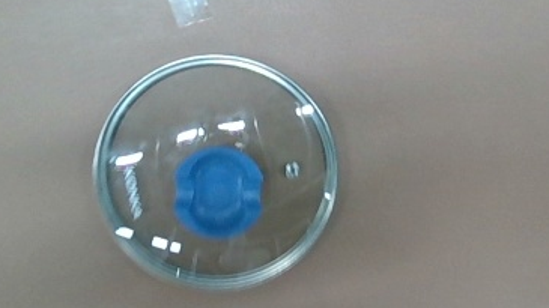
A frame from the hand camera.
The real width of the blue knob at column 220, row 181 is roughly 54 mm.
